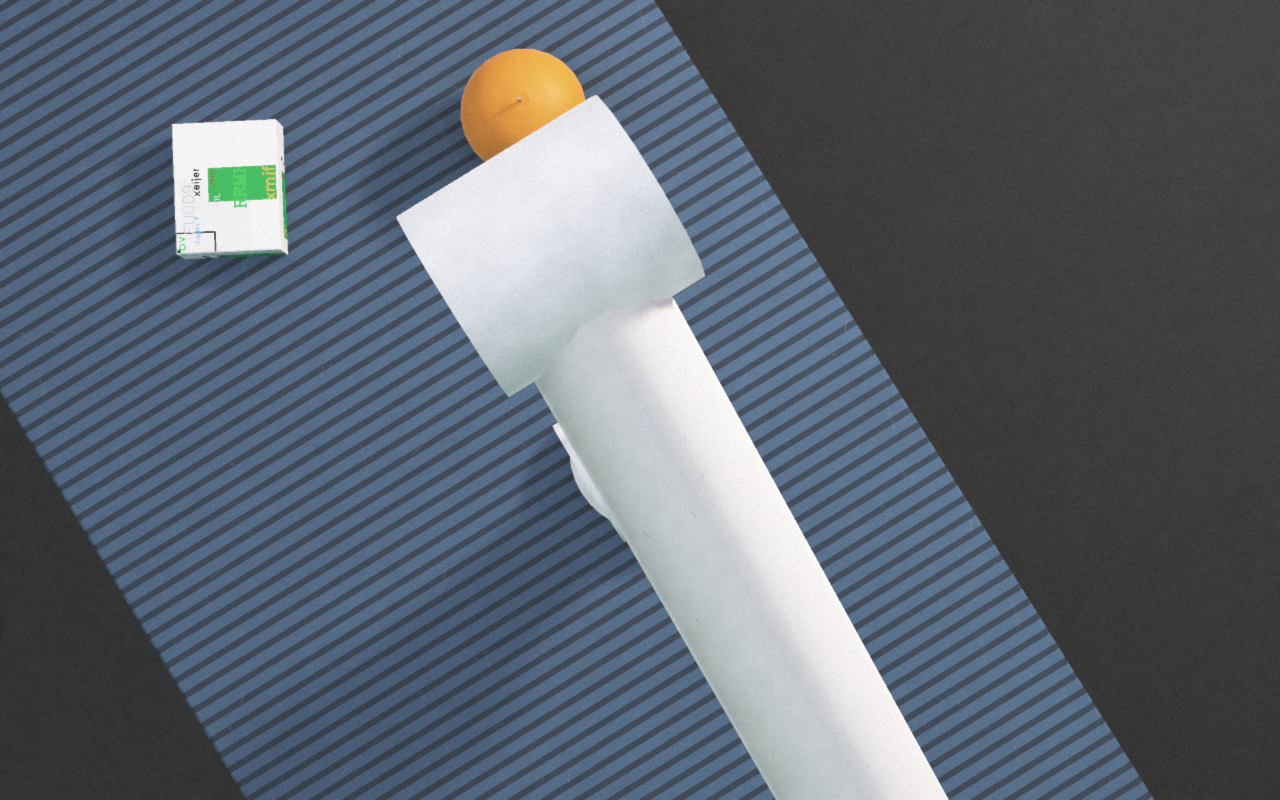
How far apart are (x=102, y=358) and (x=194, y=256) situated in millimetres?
94

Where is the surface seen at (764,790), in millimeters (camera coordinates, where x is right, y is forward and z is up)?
(83, 1315, -259)

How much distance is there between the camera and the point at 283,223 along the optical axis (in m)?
1.320

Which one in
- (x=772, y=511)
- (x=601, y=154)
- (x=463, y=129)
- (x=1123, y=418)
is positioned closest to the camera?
(x=601, y=154)

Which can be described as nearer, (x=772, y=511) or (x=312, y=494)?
(x=772, y=511)

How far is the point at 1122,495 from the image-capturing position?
1980 mm

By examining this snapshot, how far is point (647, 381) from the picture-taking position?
0.735m

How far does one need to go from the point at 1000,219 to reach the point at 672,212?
1.332 m

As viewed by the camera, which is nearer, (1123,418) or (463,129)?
(463,129)

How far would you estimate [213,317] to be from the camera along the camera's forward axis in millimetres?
1330

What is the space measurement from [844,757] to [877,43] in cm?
133.0

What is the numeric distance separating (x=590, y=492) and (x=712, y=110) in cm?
27.3

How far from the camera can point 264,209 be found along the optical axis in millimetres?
1305

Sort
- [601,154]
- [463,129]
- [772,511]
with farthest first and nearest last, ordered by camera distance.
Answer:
[463,129]
[772,511]
[601,154]

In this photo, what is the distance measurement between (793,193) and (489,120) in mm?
772

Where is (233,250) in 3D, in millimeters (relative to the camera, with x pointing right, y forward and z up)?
(-268, 1304, 99)

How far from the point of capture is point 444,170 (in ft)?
4.380

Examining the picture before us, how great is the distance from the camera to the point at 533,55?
4.186ft

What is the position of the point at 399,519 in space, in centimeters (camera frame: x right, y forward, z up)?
(-16.1, 132.4, -8.0)

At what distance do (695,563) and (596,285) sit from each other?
11.7 cm

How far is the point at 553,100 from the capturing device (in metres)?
1.265

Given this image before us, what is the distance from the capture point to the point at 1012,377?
1.986 meters

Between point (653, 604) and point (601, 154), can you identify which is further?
point (653, 604)
